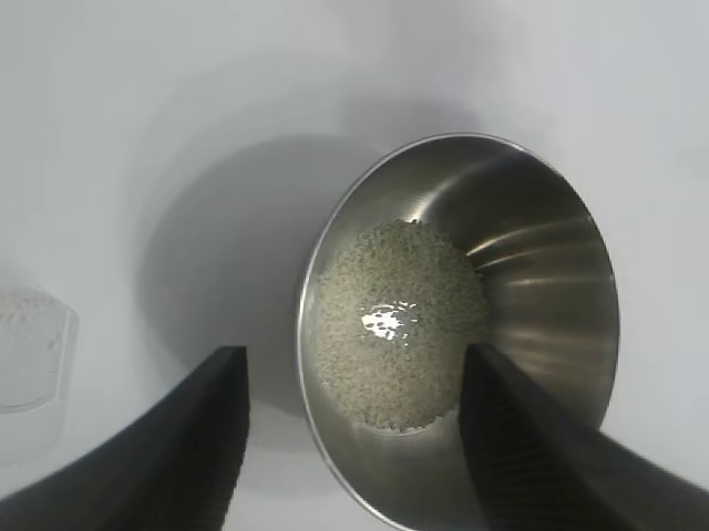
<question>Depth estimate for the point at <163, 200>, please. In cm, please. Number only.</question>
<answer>33.7</answer>
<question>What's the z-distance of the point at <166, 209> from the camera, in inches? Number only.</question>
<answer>13.3</answer>
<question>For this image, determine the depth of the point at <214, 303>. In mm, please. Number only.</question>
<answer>349</answer>
